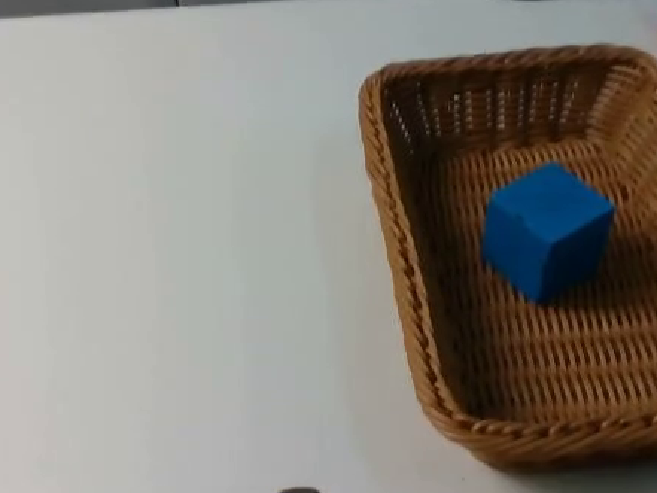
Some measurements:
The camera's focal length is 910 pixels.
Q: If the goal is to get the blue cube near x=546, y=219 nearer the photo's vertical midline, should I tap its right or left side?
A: Right
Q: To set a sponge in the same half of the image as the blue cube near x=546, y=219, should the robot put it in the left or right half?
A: Right
